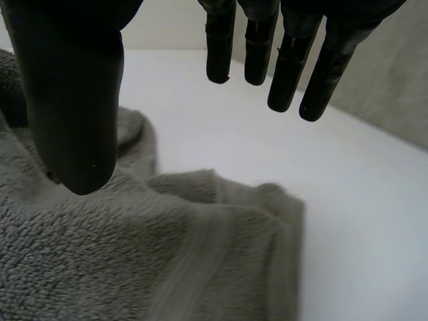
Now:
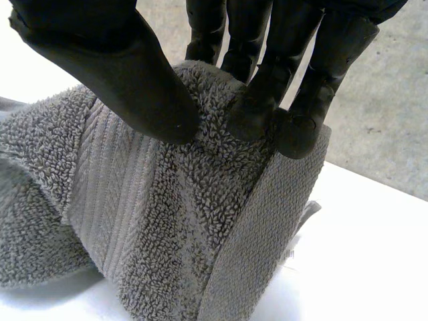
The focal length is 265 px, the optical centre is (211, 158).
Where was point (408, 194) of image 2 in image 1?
out of view
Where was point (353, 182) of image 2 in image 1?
out of view
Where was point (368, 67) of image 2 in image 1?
out of view
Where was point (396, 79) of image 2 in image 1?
out of view
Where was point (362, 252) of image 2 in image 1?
out of view
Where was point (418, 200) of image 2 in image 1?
out of view
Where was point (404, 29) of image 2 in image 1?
out of view
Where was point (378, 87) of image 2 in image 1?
out of view
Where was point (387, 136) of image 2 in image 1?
out of view
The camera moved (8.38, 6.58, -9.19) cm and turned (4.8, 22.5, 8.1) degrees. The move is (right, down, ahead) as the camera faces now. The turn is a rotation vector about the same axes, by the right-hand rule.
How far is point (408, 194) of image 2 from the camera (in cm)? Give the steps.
In image 1: out of view, so can't triangulate
Depth by eye ~ 58.7 cm
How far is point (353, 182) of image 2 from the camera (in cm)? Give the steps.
In image 1: out of view, so can't triangulate
Depth by eye ~ 57.4 cm
